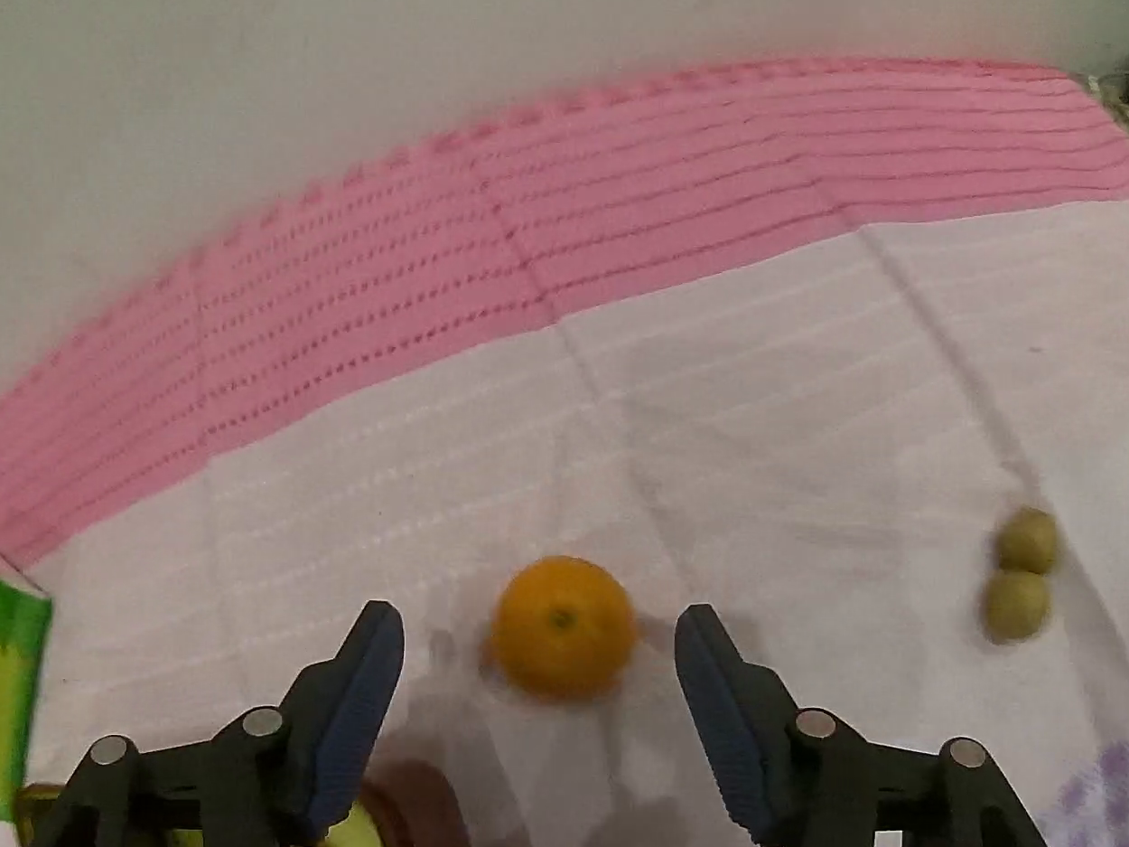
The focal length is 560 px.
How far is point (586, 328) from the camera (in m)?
0.20
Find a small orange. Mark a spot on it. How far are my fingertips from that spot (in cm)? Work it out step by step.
Where the fingertips would meet: at (536, 612), depth ≈ 13.1 cm
Small orange: at (562, 636), depth ≈ 13.3 cm
Ahead = object depth − fingertip depth = 13.3 − 13.1 = 0.2 cm
Right of the fingertips ≈ 0.6 cm
Down from the fingertips ≈ 0.7 cm
Straight-line distance = √(ahead² + right² + down²) = √(0.2² + 0.6² + 0.7²) = 0.9 cm
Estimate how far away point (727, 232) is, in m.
0.21
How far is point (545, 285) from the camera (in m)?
0.21
